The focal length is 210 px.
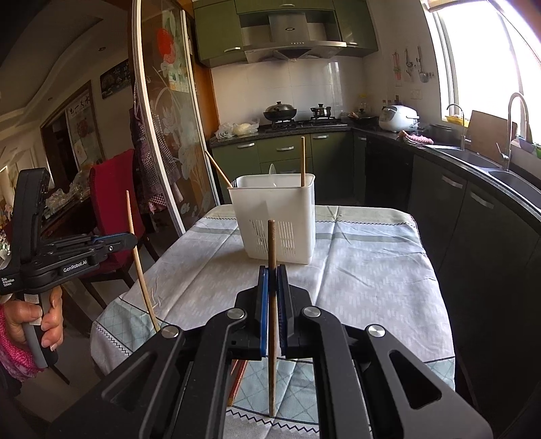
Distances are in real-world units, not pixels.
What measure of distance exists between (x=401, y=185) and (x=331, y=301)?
1083 millimetres

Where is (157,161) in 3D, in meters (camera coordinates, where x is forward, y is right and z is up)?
(0.867, -0.536, 0.294)

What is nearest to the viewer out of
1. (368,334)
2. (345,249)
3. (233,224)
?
(368,334)

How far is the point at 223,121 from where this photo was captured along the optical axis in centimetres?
205.9

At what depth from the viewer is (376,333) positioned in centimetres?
6.3

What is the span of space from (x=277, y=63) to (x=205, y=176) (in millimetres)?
1471

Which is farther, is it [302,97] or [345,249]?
[302,97]

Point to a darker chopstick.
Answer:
(271, 243)

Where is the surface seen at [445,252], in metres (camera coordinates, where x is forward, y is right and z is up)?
(0.706, 0.829, -0.139)

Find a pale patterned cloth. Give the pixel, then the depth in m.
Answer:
(355,270), 0.345 m

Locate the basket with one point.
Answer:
(278, 218)

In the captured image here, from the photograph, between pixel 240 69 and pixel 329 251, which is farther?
pixel 240 69

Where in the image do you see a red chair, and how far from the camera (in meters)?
(112, 199), 0.861 meters

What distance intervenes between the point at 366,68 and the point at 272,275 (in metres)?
2.602

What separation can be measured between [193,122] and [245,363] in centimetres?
162.4

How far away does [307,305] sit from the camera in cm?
8.8

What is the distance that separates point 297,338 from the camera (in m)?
0.071

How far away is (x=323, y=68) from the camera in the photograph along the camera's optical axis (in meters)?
1.760

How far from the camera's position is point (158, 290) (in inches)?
14.52

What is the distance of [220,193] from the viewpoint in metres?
1.929

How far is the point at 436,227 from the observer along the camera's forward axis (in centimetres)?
77.3
